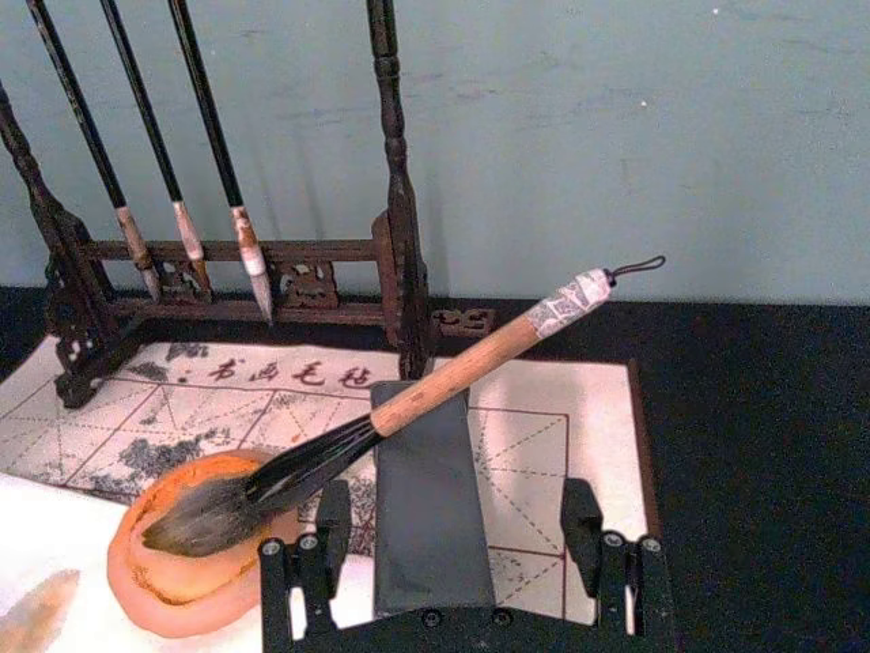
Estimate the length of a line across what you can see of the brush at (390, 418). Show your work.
Physical size ≈ 23.1 cm
Opposite edges: (154, 549), (607, 299)
Apparent size = √((607 - 154)² + (549 - 299)²) = 517 px
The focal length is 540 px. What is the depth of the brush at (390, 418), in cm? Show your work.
Depth = focal length × physical size / apparent size = 540 × 23.1 / 517 = 24.1 cm
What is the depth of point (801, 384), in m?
0.34
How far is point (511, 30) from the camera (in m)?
0.36
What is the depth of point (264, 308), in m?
0.35
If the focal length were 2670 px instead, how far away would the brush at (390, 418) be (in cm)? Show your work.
Depth = focal length × physical size / apparent size = 2670 × 23.1 / 517 = 119.3 cm
